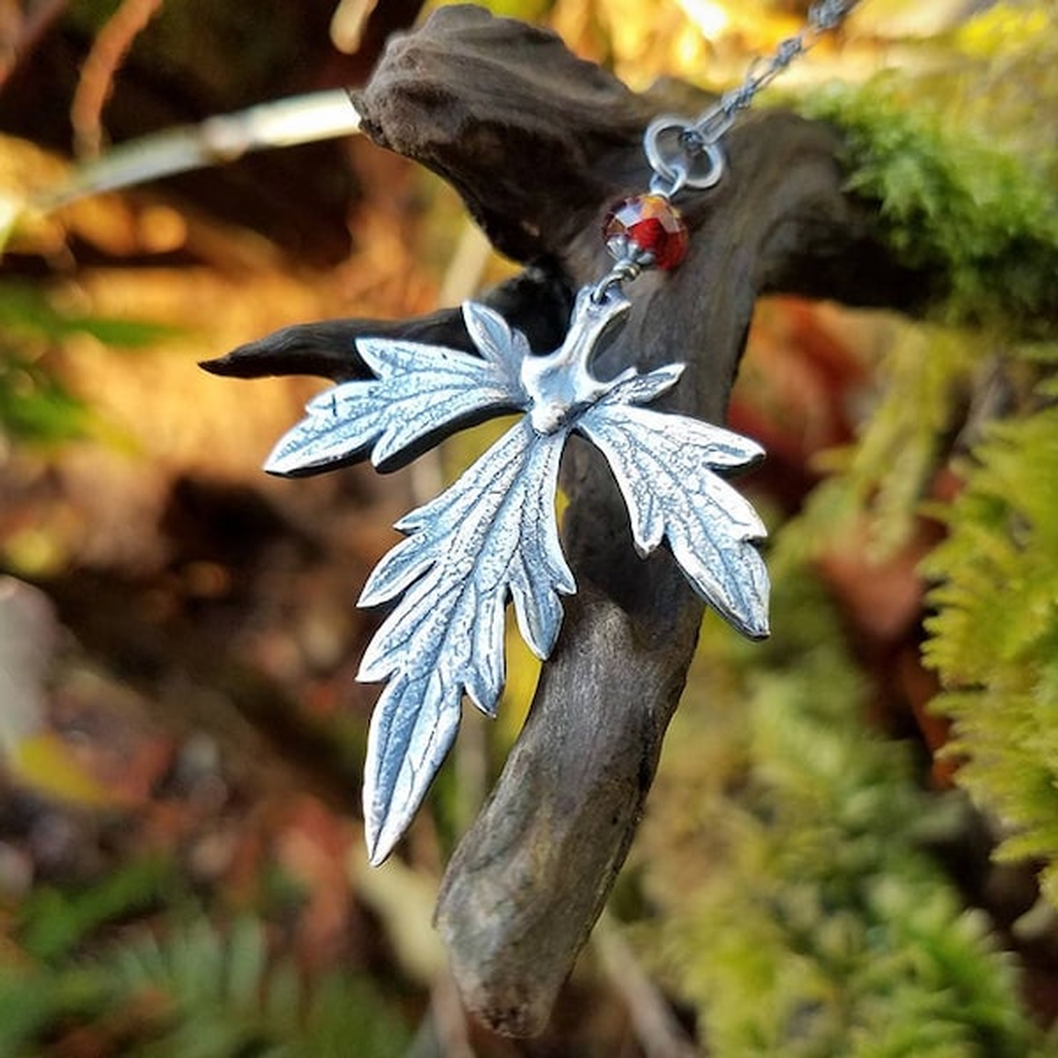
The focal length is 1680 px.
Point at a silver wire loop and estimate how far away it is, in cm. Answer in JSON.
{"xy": [681, 156], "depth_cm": 15.1}
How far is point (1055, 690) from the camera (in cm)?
14.2
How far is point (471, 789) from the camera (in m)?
0.223
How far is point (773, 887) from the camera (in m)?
0.188
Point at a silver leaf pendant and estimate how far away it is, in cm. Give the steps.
Pixel: (514, 521)
Opposite edges: (365, 822), (625, 298)
Span in pixels = sqrt((625 - 365)**2 + (822 - 298)**2) = 585 px
True span ~ 4.5 cm
Depth = focal length * true span / span in pixels = 1680 * 4.5 / 585 = 12.9 cm
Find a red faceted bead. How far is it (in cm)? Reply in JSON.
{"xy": [649, 228], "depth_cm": 14.1}
